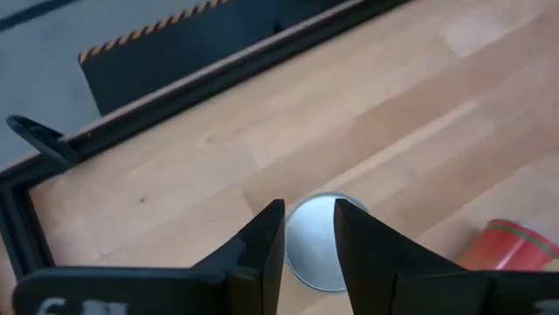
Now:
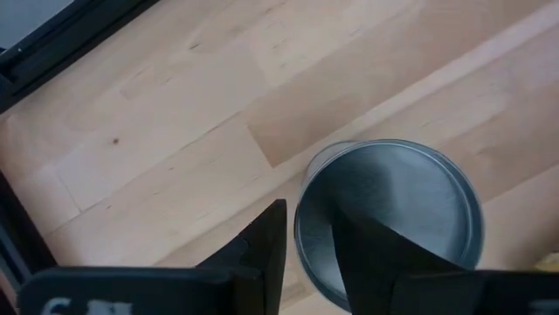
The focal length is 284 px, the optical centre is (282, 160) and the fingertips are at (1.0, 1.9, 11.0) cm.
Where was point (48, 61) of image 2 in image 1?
[104, 142]
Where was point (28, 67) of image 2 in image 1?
[90, 145]
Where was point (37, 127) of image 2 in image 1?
[80, 187]
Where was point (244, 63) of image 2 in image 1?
[242, 152]
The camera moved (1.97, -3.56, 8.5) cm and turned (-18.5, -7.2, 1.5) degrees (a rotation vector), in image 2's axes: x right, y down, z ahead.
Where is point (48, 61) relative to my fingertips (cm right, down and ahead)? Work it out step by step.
Same point in image 1: (104, 142)
Lens distortion: small
Without the rotation = (104, 142) rotated by (18.5, 7.2, -1.5) degrees = (138, 54)
Shift in x = 138 − 48 = 90 px
Pixels from centre = 138 − 282 = -144 px
Depth = (focal length × move right − pixels from centre × move ahead) / shift = (284 × 1.97 − (-144) × 8.5) / 90 = (559.48 − (-1224)) / 90 = 1783.48 / 90 = 19.8 cm
Right of the camera ≈ -16.5 cm
Down from the camera ≈ -7.0 cm
Offset = (right, down, depth) − fingertips = (-16.5, -7.0, 19.8) − (1.0, 1.9, 11.0) = (-17.5, -8.9, 8.8) cm
Would the fingertips close on that exact spot? no
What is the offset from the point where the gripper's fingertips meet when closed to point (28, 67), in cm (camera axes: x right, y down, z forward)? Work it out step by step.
Same point in image 1: (90, 145)
Lens distortion: small
Without the rotation = (90, 145) rotated by (18.5, 7.2, -1.5) degrees = (126, 58)
Shift in x = 126 − 28 = 98 px
Pixels from centre = 126 − 282 = -156 px
Depth = (focal length × move right − pixels from centre × move ahead) / shift = (284 × 1.97 − (-156) × 8.5) / 98 = (559.48 − (-1326)) / 98 = 1885.48 / 98 = 19.2 cm
Right of the camera ≈ -17.4 cm
Down from the camera ≈ -6.4 cm
Offset = (right, down, depth) − fingertips = (-17.4, -6.4, 19.2) − (1.0, 1.9, 11.0) = (-18.4, -8.3, 8.2) cm
Would the fingertips close on that exact spot? no
